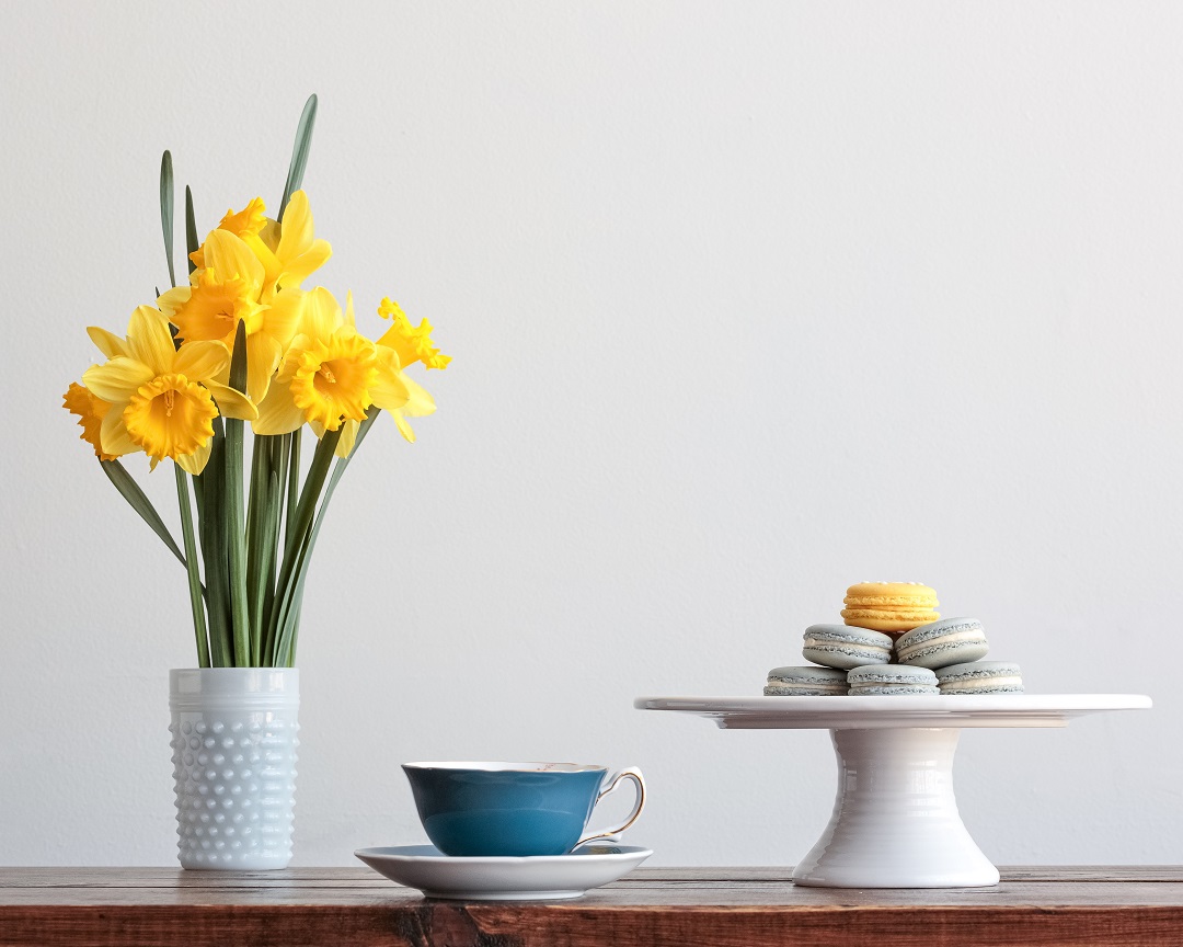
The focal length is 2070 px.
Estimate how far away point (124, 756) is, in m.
1.428
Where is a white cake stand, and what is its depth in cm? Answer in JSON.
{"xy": [897, 775], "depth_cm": 103.2}
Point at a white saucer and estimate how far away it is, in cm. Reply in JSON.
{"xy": [505, 871], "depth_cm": 93.0}
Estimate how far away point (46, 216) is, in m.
1.468
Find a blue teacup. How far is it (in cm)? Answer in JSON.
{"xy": [514, 805], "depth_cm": 94.0}
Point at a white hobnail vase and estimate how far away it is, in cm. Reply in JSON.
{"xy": [233, 765], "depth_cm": 110.0}
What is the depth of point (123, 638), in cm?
143.6
